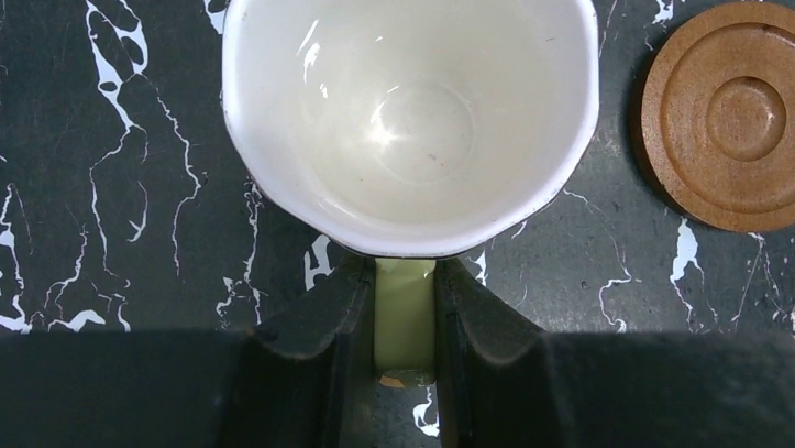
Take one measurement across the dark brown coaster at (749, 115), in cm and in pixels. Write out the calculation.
Real span: about 10.8 cm
Opposite edges: (749, 2), (749, 230)
Span in the image = 230 - 2 = 228 px
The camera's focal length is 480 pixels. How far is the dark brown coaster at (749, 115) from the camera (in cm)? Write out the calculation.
Distance = focal length * real span / span in the image = 480 * 10.8 / 228 = 22.7 cm
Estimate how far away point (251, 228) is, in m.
0.219
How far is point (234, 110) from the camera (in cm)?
10.1
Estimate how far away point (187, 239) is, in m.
0.217
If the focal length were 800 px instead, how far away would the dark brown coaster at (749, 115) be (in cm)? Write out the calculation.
Distance = focal length * real span / span in the image = 800 * 10.8 / 228 = 37.9 cm
